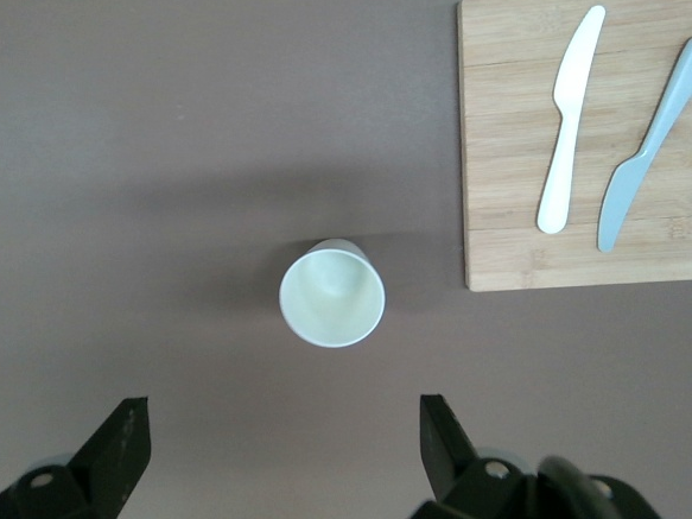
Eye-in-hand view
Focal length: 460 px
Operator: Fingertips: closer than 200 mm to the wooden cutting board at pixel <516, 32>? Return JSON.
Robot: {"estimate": false}
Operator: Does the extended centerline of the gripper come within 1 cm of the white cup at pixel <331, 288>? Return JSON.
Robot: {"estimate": false}
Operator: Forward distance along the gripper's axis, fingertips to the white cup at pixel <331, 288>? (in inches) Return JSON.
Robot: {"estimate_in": 9.7}
